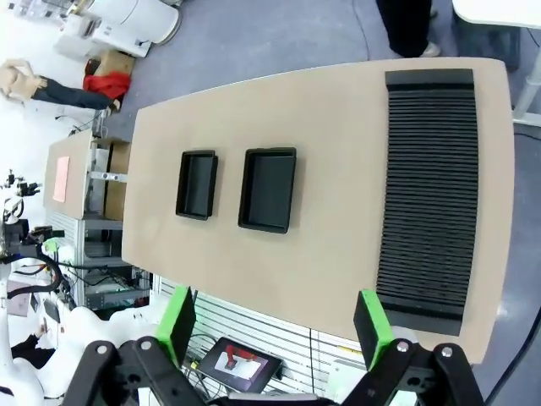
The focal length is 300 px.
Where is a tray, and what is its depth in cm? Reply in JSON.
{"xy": [269, 168], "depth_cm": 72.1}
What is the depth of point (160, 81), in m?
2.470
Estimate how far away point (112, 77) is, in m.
2.593
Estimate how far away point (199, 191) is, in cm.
85.2
